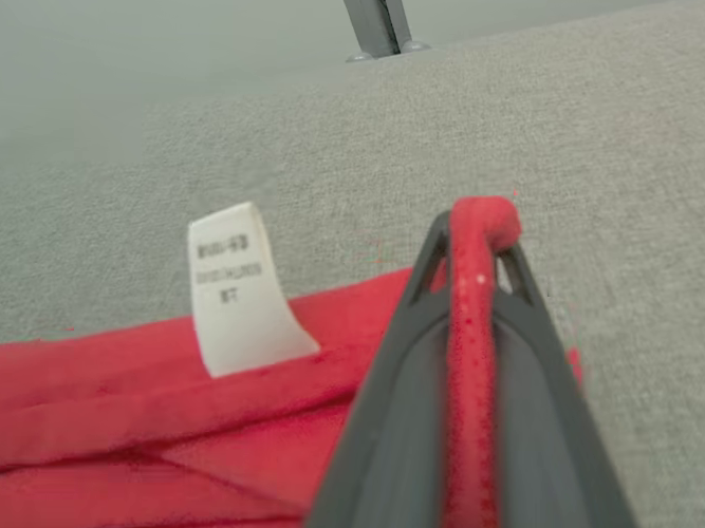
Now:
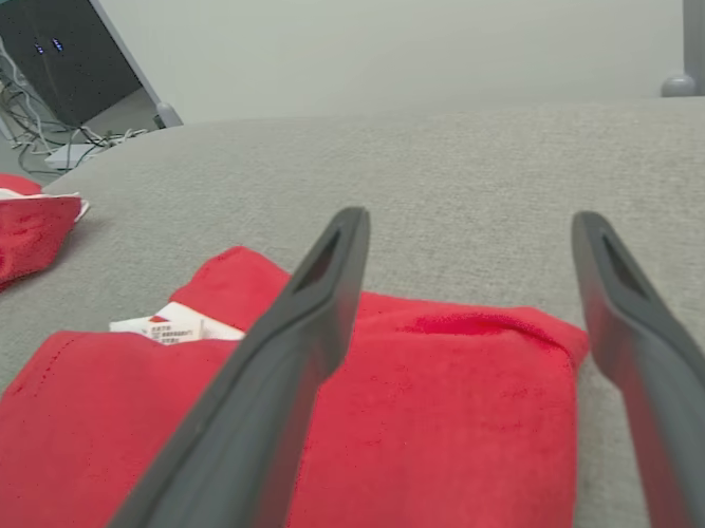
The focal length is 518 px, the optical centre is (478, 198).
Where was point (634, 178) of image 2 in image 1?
[202, 159]
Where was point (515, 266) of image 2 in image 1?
[46, 281]
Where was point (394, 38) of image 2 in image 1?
[45, 59]
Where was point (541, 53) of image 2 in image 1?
[218, 50]
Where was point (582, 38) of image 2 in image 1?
[255, 29]
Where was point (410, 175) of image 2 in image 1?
out of view
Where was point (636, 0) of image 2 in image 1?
out of view
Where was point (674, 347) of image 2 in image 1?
on the gripper
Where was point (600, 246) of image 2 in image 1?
on the gripper
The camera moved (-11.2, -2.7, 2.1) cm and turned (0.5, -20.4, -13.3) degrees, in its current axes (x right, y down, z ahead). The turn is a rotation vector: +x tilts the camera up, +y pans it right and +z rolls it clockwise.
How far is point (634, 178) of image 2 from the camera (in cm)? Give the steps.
Same point in image 1: (202, 159)
Lens distortion: small
Corrected for the turn = (202, 159) rotated by (-0.5, 20.4, 13.3) degrees = (421, 132)
Disparity in x = 421 - 634 = -213 px
Pixels from centre = 421 - 478 = -57 px
Depth = (focal length * move right - pixels from centre * move ahead) / disparity = (518 * (-11.2) - (-57) * 2.1) / (-213) = (-5801.6 - (-119.7)) / (-213) = -5681.9 / (-213) = 26.7 cm
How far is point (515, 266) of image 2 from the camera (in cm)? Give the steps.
Same point in image 1: (46, 281)
Lens distortion: too large to triangulate
Estimated depth ≈ 23.0 cm
